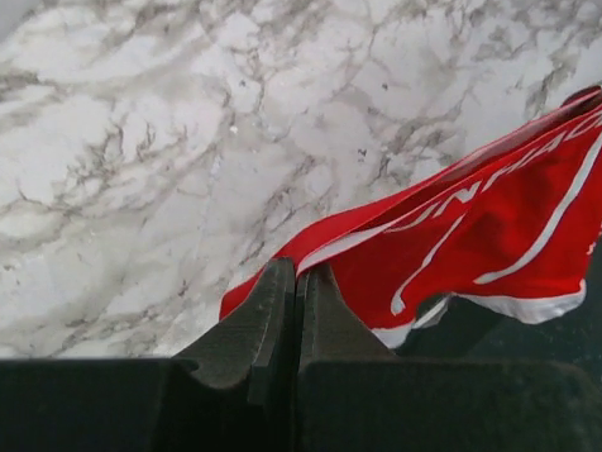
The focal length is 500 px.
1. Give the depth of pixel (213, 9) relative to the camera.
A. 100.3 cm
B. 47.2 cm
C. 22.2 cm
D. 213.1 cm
B
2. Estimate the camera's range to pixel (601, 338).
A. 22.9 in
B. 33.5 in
A
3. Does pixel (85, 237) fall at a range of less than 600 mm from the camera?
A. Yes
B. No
A
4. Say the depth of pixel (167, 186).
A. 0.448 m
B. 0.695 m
A
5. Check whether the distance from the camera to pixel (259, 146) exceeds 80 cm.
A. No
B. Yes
A
